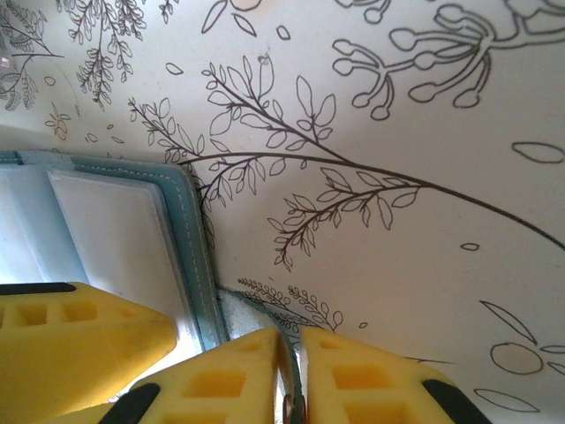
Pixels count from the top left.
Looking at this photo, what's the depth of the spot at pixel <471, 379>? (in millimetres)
The camera is 75 millimetres from the spot at pixel <471, 379>.
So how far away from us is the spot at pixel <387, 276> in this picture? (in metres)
0.075 metres from the camera.
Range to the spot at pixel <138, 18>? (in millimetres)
Around 83 millimetres.
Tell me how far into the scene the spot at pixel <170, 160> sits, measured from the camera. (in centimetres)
About 9.8 centimetres from the camera.
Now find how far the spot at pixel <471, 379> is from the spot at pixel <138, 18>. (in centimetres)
I'd say 11.4 centimetres.
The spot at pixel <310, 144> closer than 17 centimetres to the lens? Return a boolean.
true
